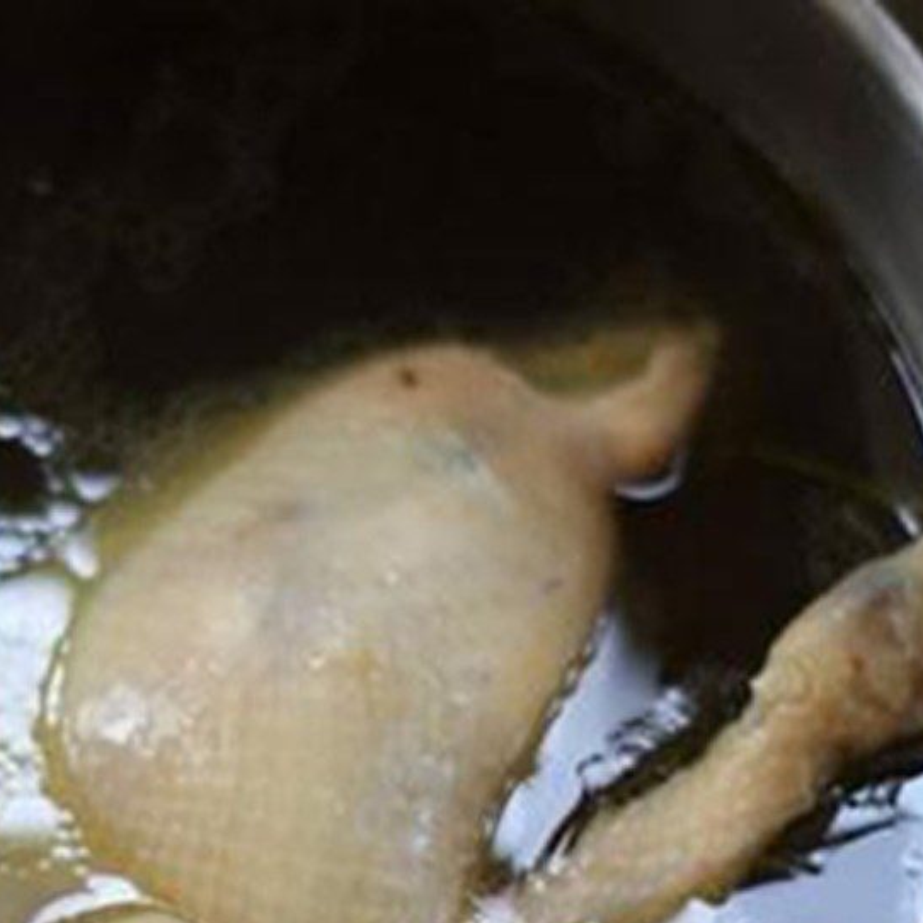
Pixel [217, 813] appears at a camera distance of 99.9cm.
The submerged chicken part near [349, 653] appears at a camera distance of 101.5cm.
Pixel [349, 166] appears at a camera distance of 109.8cm.
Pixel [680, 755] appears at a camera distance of 103.1cm.
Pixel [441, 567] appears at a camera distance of 102.9cm.
